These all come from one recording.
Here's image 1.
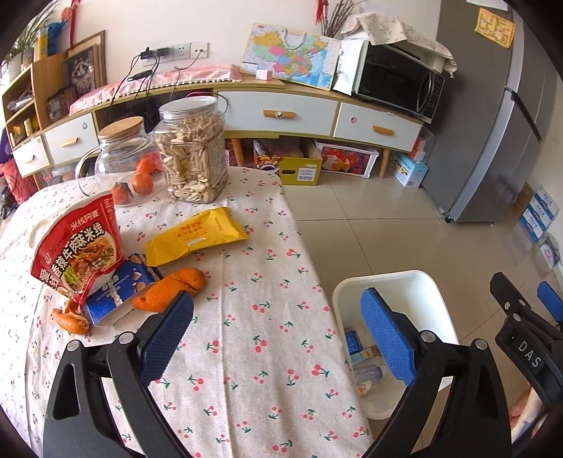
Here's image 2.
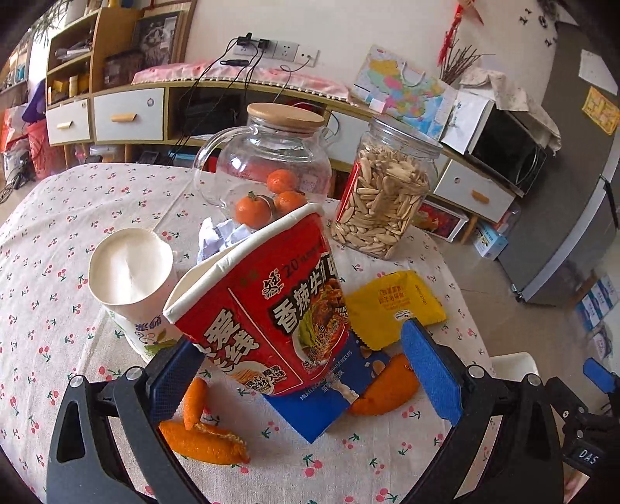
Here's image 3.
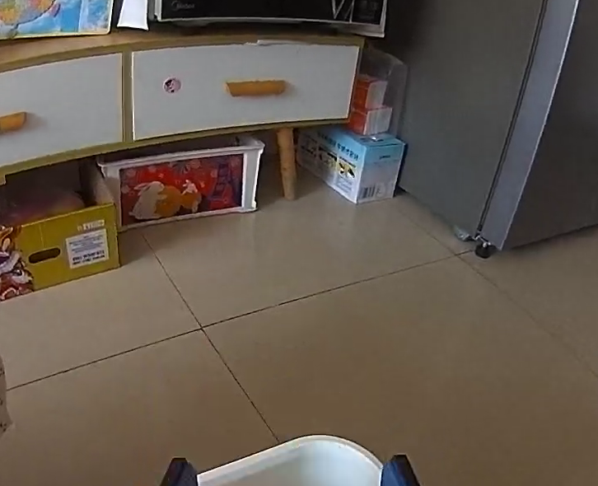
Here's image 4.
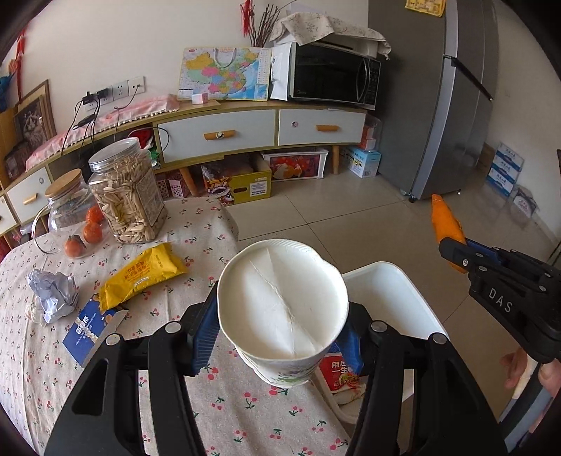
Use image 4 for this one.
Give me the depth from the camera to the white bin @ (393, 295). 13.9 inches
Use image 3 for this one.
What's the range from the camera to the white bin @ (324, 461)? 12.5 inches
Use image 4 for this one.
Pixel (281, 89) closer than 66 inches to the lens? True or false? True
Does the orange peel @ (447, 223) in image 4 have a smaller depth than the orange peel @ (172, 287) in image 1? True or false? True
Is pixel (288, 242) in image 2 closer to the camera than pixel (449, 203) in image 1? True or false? True
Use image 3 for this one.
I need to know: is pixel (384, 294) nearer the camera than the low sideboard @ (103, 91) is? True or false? False
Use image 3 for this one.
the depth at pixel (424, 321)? 34.1 inches
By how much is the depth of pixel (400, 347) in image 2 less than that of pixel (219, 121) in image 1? 2.9 inches
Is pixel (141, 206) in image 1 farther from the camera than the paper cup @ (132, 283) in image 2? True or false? True
